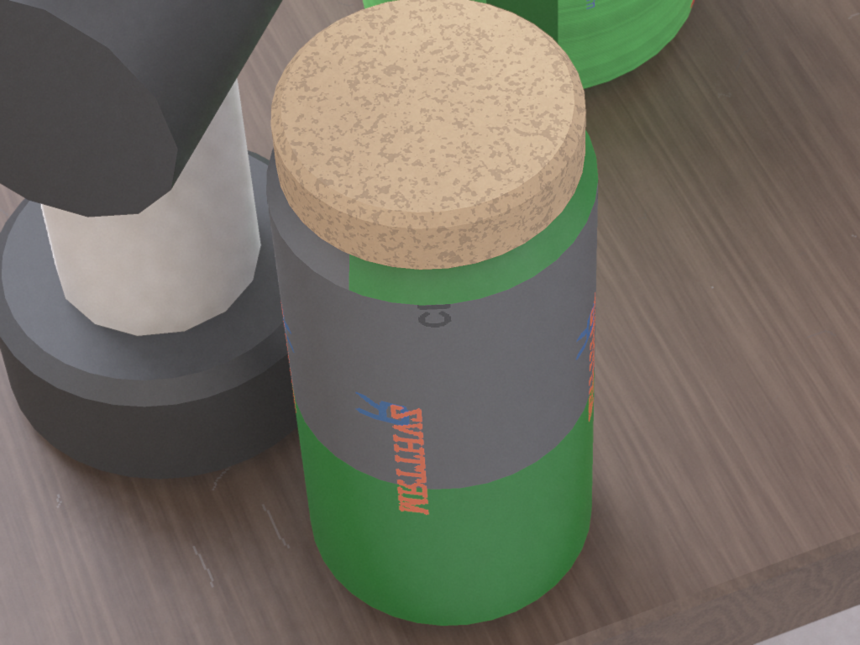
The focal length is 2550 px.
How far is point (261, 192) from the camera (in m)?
0.57
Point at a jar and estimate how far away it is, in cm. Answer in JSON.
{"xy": [438, 303], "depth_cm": 45.2}
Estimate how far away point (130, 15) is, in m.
0.47
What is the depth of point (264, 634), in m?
0.54
